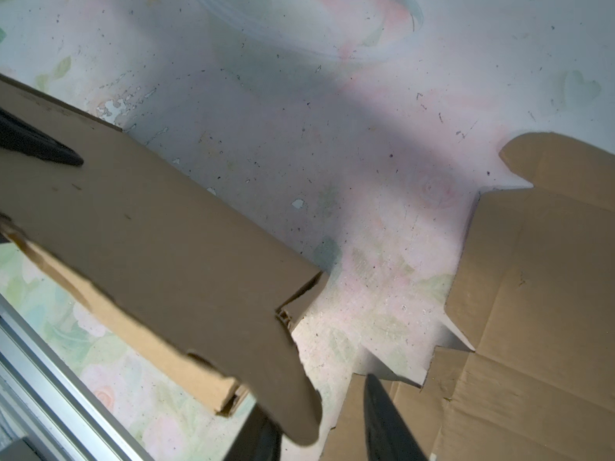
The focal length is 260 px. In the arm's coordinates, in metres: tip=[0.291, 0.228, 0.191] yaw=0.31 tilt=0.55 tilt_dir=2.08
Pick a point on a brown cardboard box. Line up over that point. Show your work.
Brown cardboard box: at (565, 306)
Spot straight below the gripper: (316, 389)
Error right in the image ≈ 0.214 m
Error up in the image ≈ 0.003 m
Image right, in the arm's axes = (cos(yaw), sin(yaw)) = (cos(0.31), sin(0.31)) = (0.952, 0.305)
Image up, in the arm's axes = (-sin(yaw), cos(yaw)) = (-0.305, 0.952)
Move = error right · image right + error up · image up = 0.214 · (0.952, 0.305) + 0.003 · (-0.305, 0.952) = (0.203, 0.068) m
Target = tip + move = (0.291, 0.228) + (0.203, 0.068) = (0.494, 0.296) m
Distance to move = √(0.203² + 0.068²) = 0.214 m
Lined up before the move (within 0.02 m)? 0.214 ≥ 0.02, so no
